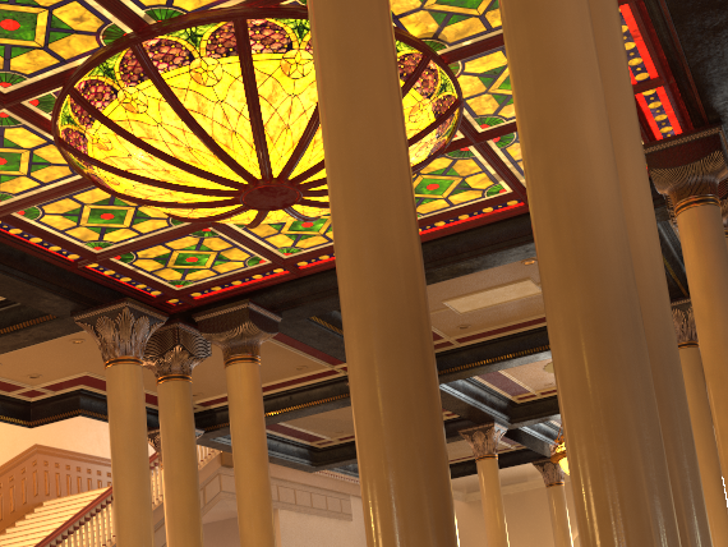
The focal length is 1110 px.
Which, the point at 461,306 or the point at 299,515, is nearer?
the point at 461,306

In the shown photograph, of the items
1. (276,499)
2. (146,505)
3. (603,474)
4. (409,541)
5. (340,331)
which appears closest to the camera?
(603,474)

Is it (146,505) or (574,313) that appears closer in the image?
(574,313)

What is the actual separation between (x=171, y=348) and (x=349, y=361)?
7443mm

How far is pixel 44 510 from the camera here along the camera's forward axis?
20.8 m

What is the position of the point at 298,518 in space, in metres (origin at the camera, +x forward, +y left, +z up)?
(22.58, 1.30, -5.02)

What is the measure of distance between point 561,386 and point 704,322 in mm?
4966

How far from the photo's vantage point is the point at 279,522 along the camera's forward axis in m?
21.9

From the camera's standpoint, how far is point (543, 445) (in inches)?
833

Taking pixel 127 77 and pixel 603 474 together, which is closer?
pixel 603 474

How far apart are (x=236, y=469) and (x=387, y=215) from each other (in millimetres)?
6979

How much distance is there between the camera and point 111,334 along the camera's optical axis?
35.9 feet

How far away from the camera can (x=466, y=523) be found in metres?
26.7

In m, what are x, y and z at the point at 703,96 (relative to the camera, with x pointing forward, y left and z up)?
(8.36, -2.50, 1.30)

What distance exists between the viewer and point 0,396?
562 inches

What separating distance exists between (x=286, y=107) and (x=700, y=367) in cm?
707

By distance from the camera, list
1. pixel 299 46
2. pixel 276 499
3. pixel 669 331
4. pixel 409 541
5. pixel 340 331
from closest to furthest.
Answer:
pixel 409 541 < pixel 669 331 < pixel 299 46 < pixel 340 331 < pixel 276 499

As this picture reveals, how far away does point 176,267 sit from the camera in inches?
435

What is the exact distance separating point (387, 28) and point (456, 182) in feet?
17.0

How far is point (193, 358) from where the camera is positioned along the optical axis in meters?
11.7

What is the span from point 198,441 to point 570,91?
13.2m

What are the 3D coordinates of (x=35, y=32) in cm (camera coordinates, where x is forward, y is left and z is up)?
(733, 203, 145)

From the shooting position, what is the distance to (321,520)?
77.0 ft
